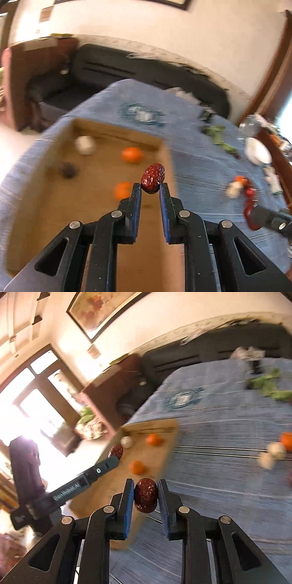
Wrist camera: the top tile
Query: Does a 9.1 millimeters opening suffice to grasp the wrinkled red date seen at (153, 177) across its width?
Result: no
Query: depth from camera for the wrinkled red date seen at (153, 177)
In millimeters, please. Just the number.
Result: 123
